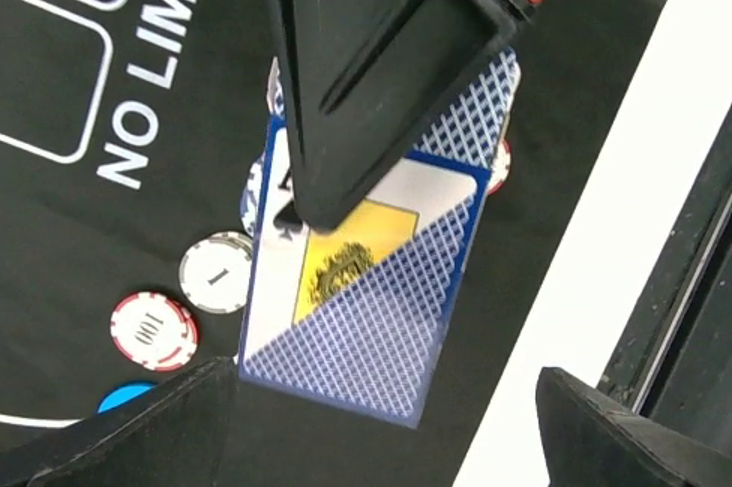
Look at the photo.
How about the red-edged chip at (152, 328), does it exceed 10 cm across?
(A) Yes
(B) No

(B)

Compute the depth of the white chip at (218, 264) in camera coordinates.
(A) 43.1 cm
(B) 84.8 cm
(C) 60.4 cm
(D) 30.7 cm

(D)

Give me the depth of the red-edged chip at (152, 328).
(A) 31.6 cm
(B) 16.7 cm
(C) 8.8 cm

(A)

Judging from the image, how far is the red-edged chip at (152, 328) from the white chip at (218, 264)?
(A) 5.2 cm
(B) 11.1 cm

(A)

